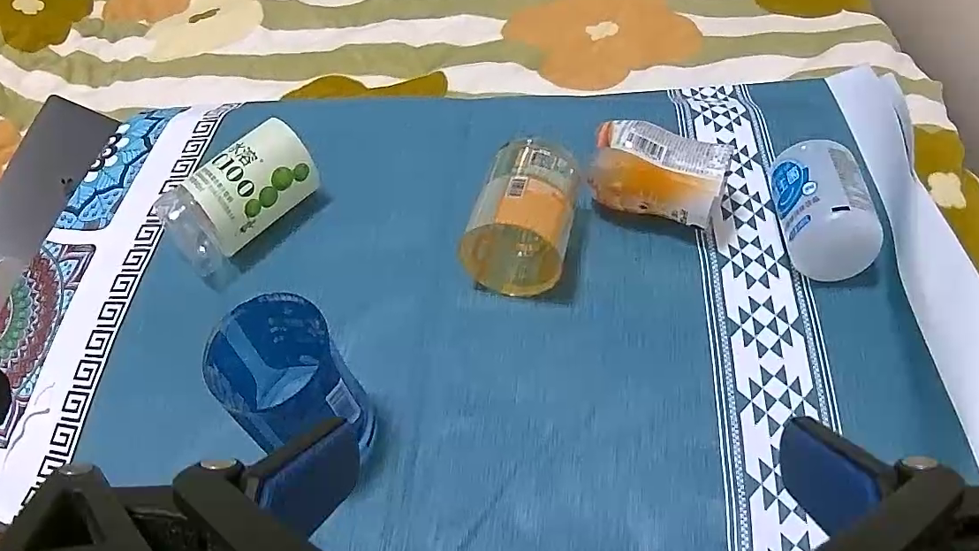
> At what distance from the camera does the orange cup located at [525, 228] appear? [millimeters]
~353 millimeters
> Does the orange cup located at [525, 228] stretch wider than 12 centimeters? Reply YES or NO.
NO
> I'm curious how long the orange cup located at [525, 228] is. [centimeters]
~9.6 centimeters
